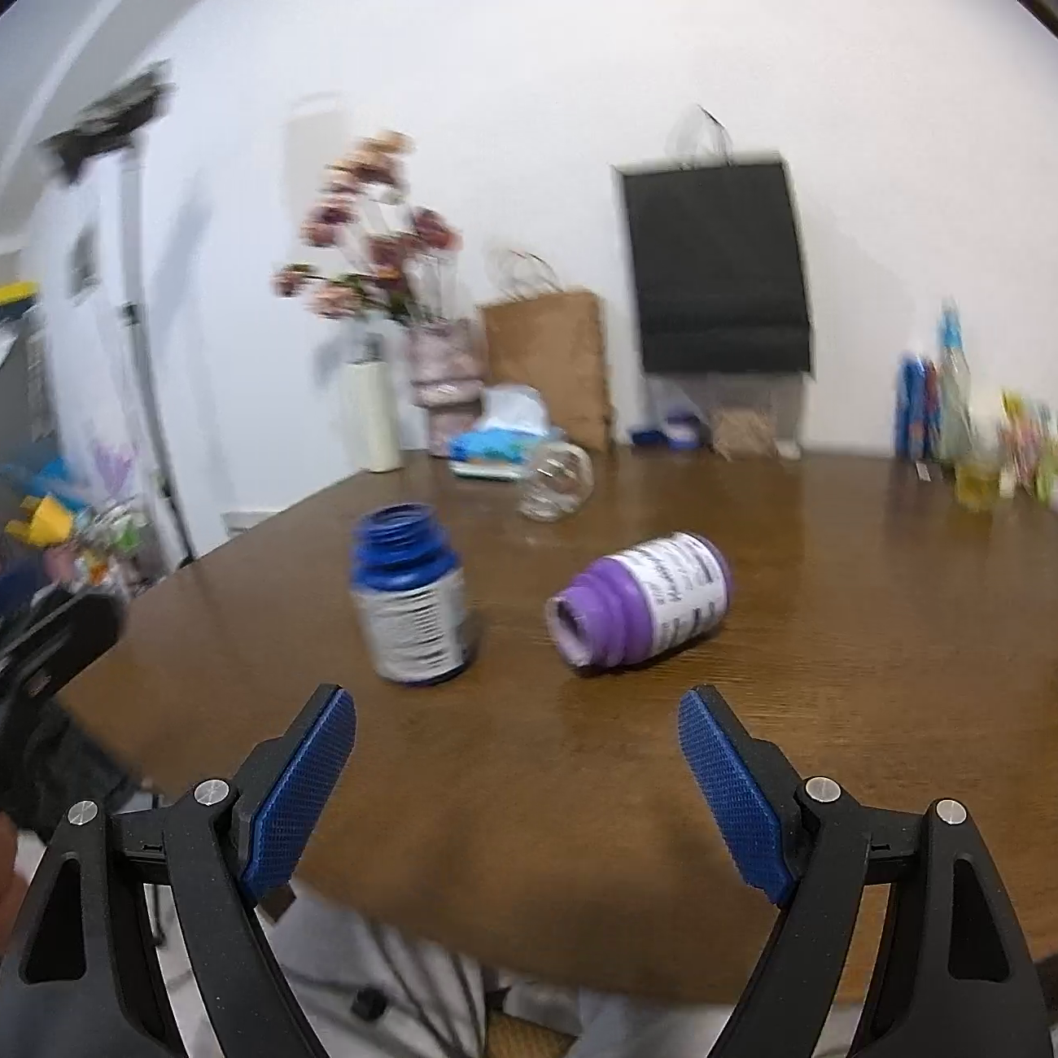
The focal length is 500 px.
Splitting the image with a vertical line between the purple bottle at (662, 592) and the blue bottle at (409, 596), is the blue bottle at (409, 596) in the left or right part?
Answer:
Left.
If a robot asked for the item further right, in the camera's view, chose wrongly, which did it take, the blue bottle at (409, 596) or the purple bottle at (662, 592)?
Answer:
The blue bottle.
